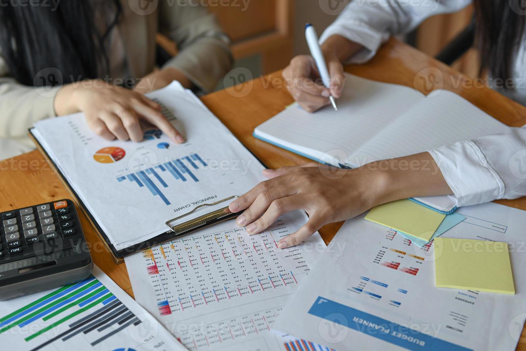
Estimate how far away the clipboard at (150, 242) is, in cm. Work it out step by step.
Edge pixels: (29, 130), (238, 196)
Physical size ≈ 31.9 cm
Size in the image = √((238 - 29)² + (196 - 130)²) = 219 px
Focal length ≈ 450 px
Distance from the camera = focal length × physical size / size in the image = 450 × 31.9 / 219 = 65.5 cm
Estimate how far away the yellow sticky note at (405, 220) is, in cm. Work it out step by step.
Edge pixels: (371, 208), (435, 232)
Physical size ≈ 10.2 cm
Size in the image = √((435 - 371)² + (232 - 208)²) = 68 px
Distance from the camera = focal length × physical size / size in the image = 450 × 10.2 / 68 = 67.5 cm
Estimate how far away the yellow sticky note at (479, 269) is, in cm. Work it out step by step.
Edge pixels: (434, 262), (511, 268)
Physical size ≈ 10.2 cm
Size in the image = √((511 - 434)² + (268 - 262)²) = 77 px
Distance from the camera = focal length × physical size / size in the image = 450 × 10.2 / 77 = 59.6 cm
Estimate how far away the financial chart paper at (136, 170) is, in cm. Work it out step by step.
Edge pixels: (30, 129), (263, 179)
Physical size ≈ 40.4 cm
Size in the image = √((263 - 30)² + (179 - 129)²) = 238 px
Distance from the camera = focal length × physical size / size in the image = 450 × 40.4 / 238 = 76.4 cm
